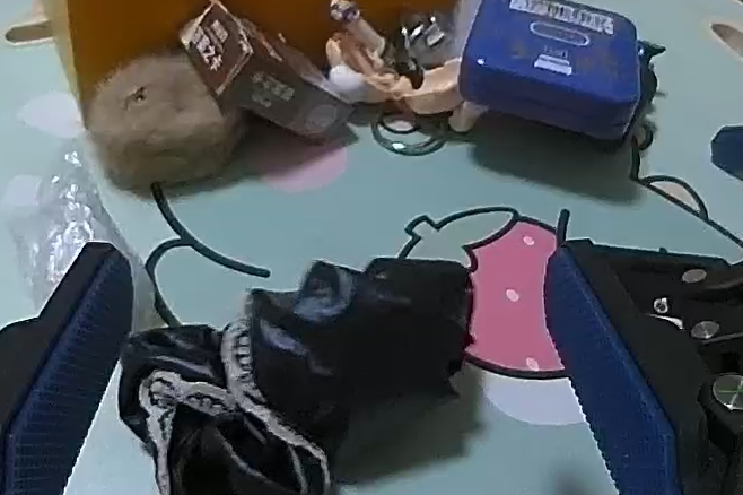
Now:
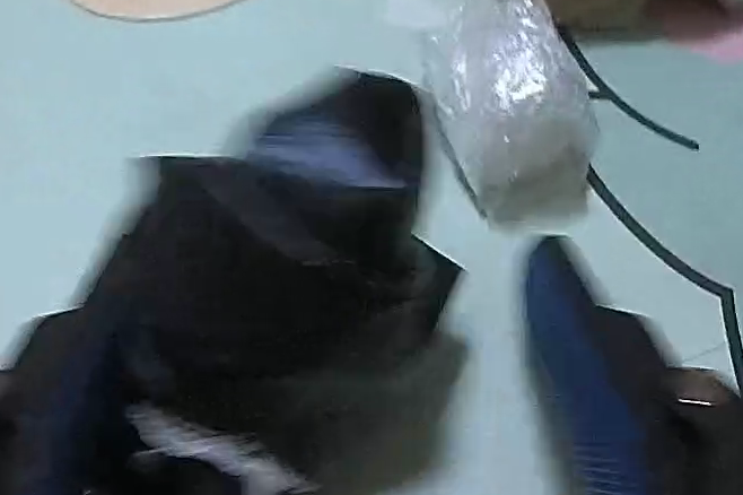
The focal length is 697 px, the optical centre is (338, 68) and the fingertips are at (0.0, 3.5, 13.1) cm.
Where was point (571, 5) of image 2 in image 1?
[151, 169]
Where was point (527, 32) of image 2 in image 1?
[71, 214]
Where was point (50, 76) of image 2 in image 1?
out of view
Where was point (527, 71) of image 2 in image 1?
[69, 250]
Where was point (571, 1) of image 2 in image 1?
[150, 166]
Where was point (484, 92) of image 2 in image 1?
[44, 269]
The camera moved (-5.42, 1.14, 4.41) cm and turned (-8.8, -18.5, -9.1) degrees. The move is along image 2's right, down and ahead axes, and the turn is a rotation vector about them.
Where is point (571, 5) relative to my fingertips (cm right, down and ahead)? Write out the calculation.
Match in image 1: (151, 169)
Lens distortion: too large to triangulate
Estimated depth ≈ 18.4 cm
Right of the camera ≈ 6.4 cm
Down from the camera ≈ -1.7 cm
From the fingertips = (right, down, depth) − fingertips = (6.4, -1.7, 18.4) − (0.0, 3.5, 13.1) = (6.4, -5.2, 5.3) cm
Between the fingers? no
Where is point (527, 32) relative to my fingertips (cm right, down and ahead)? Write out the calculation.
Match in image 1: (71, 214)
Lens distortion: too large to triangulate
Estimated depth ≈ 14.3 cm
Right of the camera = (x − centre x) × depth ÷ focal length = (527 − 338) × 14.3 ÷ 697 = 3.9 cm
Down from the camera = (y − centre y) × depth ÷ focal length = (32 − 68) × 14.3 ÷ 697 = -0.7 cm
From the fingertips = (right, down, depth) − fingertips = (3.9, -0.7, 14.3) − (0.0, 3.5, 13.1) = (3.9, -4.2, 1.2) cm
Between the fingers? no
